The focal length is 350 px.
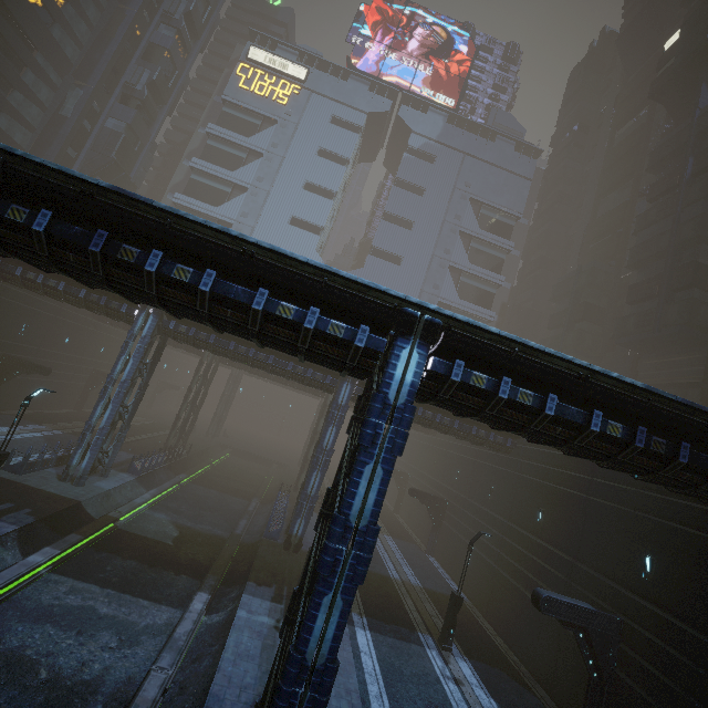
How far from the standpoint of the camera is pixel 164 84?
160 ft

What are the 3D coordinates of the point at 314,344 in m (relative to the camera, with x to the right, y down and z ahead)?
(-1.01, -0.24, 9.13)

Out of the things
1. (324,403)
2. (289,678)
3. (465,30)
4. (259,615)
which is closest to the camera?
(289,678)

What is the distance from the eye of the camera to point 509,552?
21812 millimetres

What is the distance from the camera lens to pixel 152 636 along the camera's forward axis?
13.3 m

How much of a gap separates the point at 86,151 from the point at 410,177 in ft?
142

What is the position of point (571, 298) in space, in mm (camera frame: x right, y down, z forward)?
(26827, -6894, 43688)

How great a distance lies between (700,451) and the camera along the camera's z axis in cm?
1024

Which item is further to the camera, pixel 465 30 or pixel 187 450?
pixel 465 30

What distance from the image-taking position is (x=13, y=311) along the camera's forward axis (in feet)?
92.5

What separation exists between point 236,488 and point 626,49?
82.0 m

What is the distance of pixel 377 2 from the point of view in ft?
192

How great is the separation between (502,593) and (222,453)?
116 feet

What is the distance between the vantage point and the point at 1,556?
46.3 feet

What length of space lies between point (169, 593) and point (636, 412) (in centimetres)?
1958

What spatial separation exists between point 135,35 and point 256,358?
2034 inches

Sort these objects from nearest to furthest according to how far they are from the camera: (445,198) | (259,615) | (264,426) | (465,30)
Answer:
1. (259,615)
2. (445,198)
3. (465,30)
4. (264,426)

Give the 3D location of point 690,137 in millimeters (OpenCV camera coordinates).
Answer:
(32561, -20906, 34219)

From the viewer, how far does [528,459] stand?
2327 centimetres

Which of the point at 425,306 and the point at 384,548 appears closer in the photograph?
the point at 425,306

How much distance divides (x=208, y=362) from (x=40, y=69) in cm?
3696

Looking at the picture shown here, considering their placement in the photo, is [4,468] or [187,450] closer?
[4,468]

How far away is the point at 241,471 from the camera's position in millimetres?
42312
